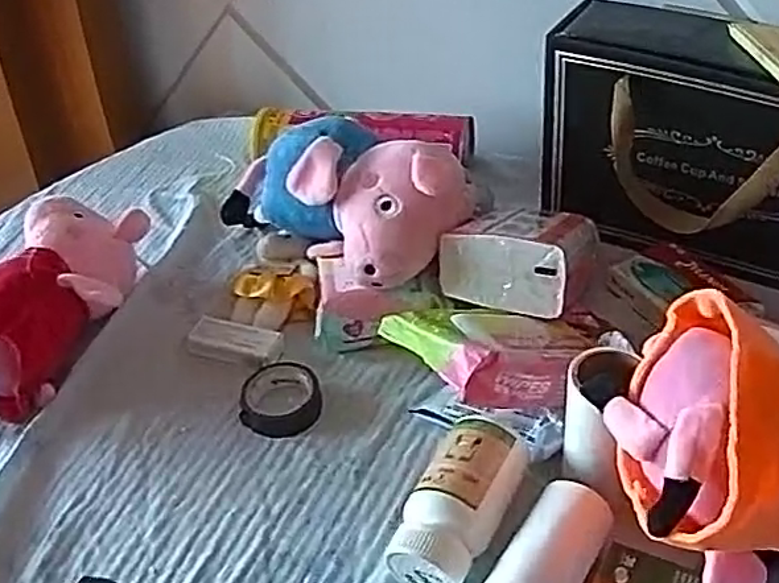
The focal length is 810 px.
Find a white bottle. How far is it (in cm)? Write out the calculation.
Position in the image: (474, 471)
Endpoints: (416, 486), (495, 529)
Apparent size = sqrt((495 - 416)**2 + (529 - 486)**2) = 90 px
Actual size ~ 4.9 cm
Distance from the camera = focal length * actual size / apparent size = 810 * 4.9 / 90 = 44.1 cm
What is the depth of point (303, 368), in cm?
56.2
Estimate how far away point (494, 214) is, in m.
0.608
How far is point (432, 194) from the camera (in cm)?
55.5
